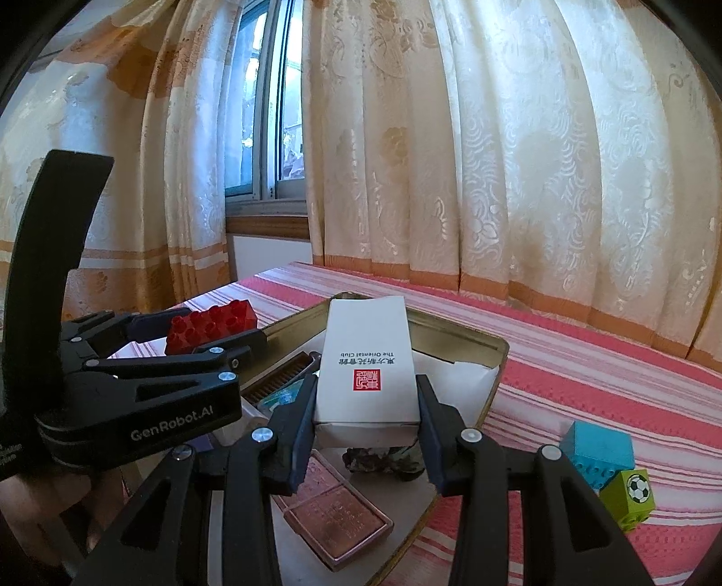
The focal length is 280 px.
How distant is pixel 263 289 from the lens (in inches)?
19.29

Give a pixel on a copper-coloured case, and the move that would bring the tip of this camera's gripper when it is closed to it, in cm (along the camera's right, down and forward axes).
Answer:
[339, 514], offset (-1.5, 7.2, -1.1)

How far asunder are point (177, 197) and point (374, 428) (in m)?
1.062

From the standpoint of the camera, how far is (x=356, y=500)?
127 millimetres

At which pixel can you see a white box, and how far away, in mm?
[368, 361], 118 mm

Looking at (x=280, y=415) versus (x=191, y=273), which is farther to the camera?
(x=191, y=273)

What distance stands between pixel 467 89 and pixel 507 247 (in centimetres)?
26.5

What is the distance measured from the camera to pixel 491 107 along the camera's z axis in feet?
1.013

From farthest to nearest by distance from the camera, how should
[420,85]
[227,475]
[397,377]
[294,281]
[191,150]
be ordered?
[191,150] → [294,281] → [420,85] → [397,377] → [227,475]

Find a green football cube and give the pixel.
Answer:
[632,494]

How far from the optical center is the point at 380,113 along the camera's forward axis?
0.401 metres

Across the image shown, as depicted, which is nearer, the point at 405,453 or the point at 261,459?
the point at 261,459

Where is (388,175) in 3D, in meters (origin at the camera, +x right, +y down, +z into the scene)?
(0.042, -0.241, 0.452)

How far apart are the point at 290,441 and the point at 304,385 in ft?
0.115

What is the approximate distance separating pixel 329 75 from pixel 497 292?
0.530 meters

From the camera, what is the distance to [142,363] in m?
0.085

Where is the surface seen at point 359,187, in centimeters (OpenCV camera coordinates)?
(-1.0, -23.2, 48.6)

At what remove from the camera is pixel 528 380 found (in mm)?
255

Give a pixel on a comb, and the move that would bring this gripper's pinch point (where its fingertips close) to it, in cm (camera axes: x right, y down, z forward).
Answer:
(280, 379), offset (-7.3, 2.2, 9.6)

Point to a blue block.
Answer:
[596,446]

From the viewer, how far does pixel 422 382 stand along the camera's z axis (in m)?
0.109

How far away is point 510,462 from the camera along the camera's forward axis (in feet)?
0.218
